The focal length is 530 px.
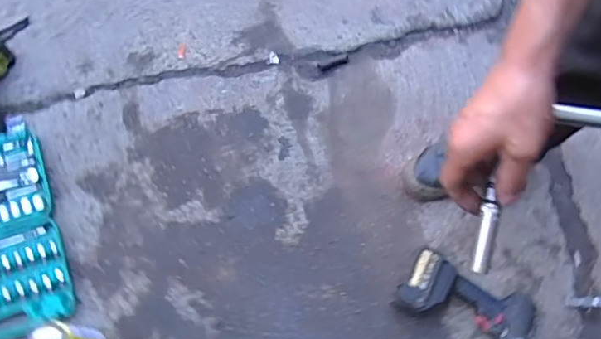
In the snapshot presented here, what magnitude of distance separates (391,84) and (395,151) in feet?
0.51

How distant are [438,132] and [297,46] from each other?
0.36 metres

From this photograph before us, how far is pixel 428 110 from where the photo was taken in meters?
1.14

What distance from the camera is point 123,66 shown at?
1192 mm

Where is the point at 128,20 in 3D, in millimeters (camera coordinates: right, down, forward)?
(-380, -330, 1231)

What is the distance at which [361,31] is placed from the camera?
47.54 inches

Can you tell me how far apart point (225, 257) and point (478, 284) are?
1.609ft

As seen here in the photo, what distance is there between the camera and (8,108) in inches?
45.29

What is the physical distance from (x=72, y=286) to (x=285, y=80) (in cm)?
58.8

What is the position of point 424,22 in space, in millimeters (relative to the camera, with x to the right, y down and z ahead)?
(284, -331, 1214)

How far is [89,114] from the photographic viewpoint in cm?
112.3

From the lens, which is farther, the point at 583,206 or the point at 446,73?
the point at 446,73

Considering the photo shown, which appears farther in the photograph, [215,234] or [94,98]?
[94,98]

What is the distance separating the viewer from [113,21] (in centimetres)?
122.5

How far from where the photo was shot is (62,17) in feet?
4.04

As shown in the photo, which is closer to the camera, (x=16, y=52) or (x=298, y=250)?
(x=298, y=250)

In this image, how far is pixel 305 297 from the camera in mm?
984

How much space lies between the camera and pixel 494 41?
1.20m

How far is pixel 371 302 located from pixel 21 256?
25.91 inches

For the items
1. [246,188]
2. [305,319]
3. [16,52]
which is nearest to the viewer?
[305,319]

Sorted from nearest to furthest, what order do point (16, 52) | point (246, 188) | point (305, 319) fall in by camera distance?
point (305, 319), point (246, 188), point (16, 52)

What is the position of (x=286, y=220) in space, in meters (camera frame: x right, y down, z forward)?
(-0.027, 0.103, 1.041)

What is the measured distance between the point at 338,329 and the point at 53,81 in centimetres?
78.6
